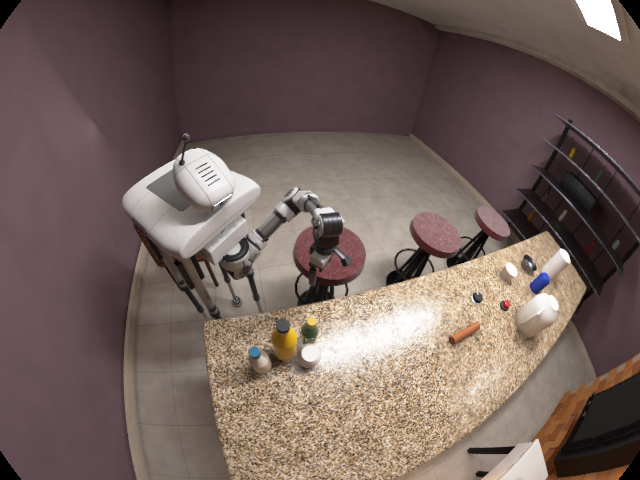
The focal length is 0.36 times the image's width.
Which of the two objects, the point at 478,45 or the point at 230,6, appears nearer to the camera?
the point at 230,6

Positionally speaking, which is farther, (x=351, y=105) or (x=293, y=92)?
(x=351, y=105)

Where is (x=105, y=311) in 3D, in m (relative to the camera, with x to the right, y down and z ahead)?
(-1.690, 0.563, 1.197)

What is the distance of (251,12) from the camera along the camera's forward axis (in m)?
2.400

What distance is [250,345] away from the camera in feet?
2.686

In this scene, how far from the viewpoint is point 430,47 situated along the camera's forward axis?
346.8cm

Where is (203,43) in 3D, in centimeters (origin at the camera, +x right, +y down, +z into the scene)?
(-199.1, -335.8, 256.5)

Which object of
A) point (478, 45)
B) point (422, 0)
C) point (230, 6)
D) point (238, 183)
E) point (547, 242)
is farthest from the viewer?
point (478, 45)

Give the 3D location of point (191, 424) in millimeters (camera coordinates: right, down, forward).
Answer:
(-958, 1375, 1139)

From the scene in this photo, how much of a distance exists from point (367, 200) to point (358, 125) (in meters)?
2.645

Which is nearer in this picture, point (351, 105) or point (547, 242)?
point (547, 242)

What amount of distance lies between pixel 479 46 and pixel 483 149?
2.124 metres

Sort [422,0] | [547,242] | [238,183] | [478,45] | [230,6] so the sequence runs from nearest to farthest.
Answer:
[238,183] < [547,242] < [422,0] < [230,6] < [478,45]

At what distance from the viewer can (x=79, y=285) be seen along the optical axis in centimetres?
94.4

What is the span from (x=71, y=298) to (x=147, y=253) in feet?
4.330

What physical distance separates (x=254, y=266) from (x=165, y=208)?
1.571 metres

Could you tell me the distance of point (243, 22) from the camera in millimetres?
2508

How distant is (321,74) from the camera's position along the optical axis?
367.1 centimetres

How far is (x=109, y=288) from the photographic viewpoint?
1.323m

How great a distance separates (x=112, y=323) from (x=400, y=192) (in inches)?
153.00

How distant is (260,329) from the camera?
0.871 metres

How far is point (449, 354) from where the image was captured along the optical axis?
852mm

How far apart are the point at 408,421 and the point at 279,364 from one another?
0.562 m
